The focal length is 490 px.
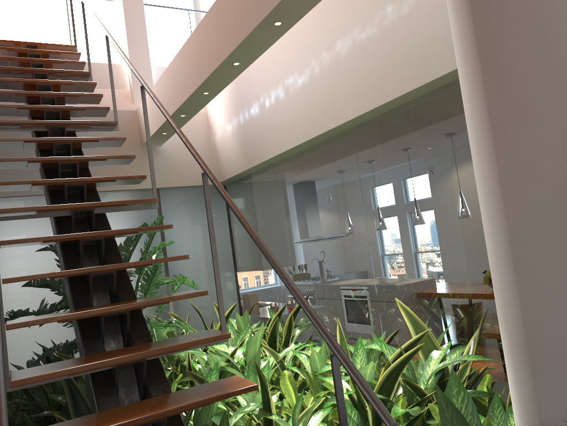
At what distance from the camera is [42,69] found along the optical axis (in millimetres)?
3965

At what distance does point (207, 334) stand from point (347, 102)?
1922 mm

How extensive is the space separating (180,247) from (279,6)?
3.24m

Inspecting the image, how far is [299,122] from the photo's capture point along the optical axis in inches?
150

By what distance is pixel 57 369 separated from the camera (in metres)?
1.67

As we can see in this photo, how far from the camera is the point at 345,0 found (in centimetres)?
320

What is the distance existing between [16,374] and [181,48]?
9.02 ft

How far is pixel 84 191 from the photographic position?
8.97 feet

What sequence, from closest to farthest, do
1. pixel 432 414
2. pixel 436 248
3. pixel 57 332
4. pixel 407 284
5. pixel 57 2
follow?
pixel 432 414 < pixel 436 248 < pixel 407 284 < pixel 57 332 < pixel 57 2

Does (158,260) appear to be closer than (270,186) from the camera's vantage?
Yes

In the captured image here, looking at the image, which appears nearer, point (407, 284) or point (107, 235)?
point (107, 235)

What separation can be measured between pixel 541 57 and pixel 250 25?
179 centimetres

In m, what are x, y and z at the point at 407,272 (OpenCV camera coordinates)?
(0.79, 0.38, 3.12)

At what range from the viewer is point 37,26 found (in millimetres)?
5970

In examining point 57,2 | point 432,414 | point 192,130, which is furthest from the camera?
point 57,2

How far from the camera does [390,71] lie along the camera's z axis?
9.53 feet

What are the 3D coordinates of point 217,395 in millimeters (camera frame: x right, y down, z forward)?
(-225, 627, 1687)

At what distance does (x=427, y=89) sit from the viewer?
278 centimetres

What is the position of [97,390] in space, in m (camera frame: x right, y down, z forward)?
(-0.67, 0.64, 1.77)

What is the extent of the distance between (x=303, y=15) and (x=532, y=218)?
1.78m

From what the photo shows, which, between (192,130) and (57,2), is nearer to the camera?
(192,130)

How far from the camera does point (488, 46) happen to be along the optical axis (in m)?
1.39

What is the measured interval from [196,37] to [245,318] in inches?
94.6
